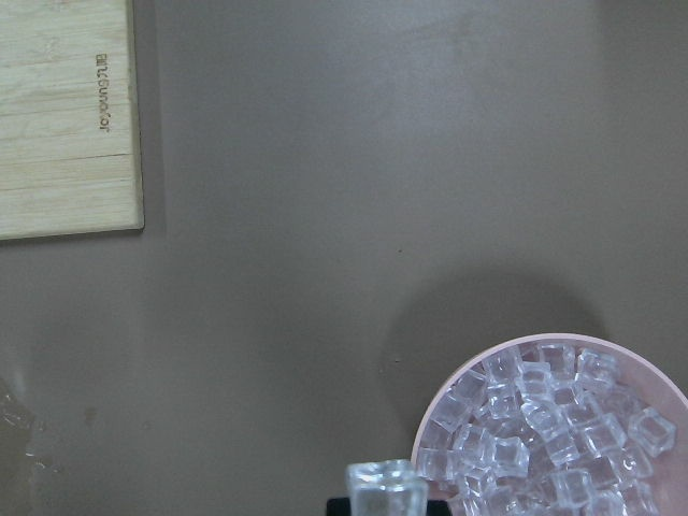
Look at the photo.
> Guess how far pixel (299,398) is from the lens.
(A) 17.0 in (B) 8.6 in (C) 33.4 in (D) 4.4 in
A
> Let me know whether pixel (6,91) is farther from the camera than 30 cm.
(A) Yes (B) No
A
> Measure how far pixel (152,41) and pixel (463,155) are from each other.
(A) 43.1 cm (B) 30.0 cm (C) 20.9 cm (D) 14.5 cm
B
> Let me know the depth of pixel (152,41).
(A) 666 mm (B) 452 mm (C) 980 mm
B
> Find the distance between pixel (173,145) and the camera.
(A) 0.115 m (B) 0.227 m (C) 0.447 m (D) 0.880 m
C
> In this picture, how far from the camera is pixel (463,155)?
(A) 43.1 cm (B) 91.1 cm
A
